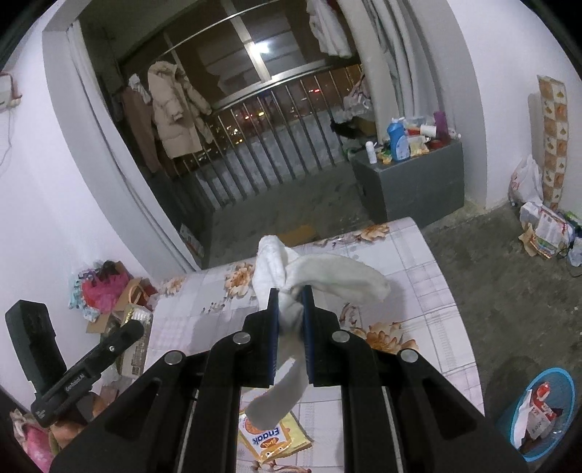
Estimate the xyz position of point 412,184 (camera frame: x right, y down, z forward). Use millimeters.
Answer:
(571, -259, 905)

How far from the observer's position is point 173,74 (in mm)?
1341

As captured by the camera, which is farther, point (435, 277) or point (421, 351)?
point (435, 277)

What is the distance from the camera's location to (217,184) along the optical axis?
253.6 cm

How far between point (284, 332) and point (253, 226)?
186.8 centimetres

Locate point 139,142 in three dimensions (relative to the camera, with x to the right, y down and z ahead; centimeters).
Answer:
(-131.7, -86.4, 151.2)

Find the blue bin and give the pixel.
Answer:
(538, 411)

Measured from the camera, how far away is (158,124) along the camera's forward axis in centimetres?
146.0

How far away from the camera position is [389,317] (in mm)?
306

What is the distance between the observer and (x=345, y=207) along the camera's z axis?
5.125ft

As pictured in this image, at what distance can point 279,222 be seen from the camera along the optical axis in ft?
5.93

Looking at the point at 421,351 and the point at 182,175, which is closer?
the point at 421,351

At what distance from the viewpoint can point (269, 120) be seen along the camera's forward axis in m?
2.11

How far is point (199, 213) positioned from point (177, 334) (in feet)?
7.82

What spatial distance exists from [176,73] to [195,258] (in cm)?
171.2

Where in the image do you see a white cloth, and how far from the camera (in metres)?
(291, 280), 0.115 metres

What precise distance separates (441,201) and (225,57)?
2417mm

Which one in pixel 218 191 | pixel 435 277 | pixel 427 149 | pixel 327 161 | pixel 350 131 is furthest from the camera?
pixel 218 191

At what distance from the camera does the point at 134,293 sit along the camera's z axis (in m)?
1.12
